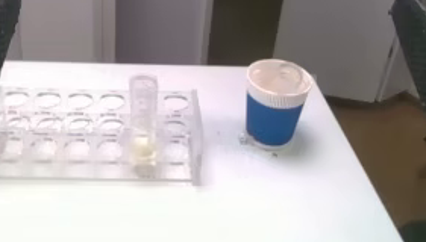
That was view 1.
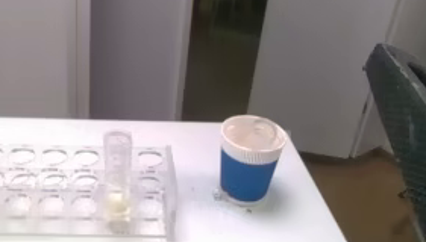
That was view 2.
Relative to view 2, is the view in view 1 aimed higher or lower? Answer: lower
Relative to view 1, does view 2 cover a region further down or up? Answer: up
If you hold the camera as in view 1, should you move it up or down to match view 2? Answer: up
